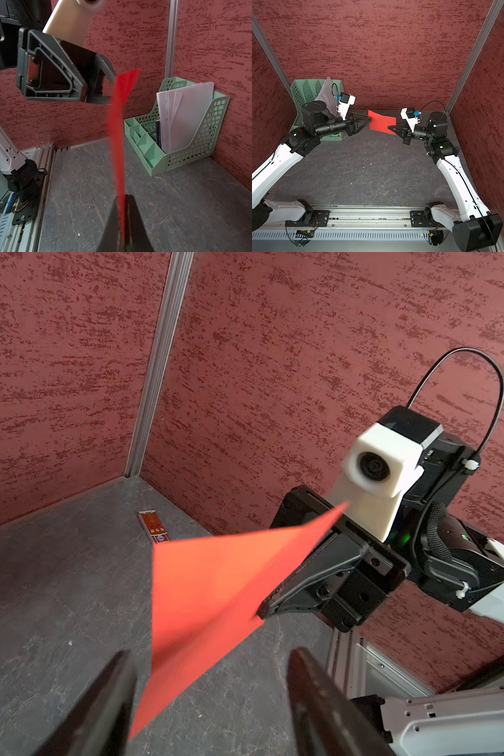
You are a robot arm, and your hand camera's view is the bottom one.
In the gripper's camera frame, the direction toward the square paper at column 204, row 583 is up.
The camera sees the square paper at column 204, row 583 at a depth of 9.9 centimeters.
